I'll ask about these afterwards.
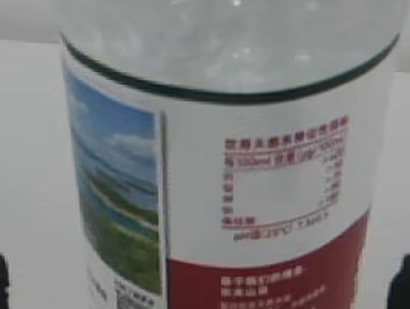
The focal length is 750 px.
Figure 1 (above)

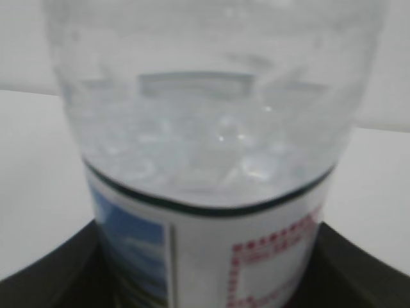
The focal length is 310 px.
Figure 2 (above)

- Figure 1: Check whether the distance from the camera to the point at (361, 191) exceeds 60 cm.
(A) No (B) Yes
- A
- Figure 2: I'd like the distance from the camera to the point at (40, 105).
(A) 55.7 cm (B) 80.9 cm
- A
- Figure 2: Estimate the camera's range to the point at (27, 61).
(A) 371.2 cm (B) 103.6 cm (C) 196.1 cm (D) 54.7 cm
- D
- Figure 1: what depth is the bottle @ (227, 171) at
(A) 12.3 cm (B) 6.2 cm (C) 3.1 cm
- A
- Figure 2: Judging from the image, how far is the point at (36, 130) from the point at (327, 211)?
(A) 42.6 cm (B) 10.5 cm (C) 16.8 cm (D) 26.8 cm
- A
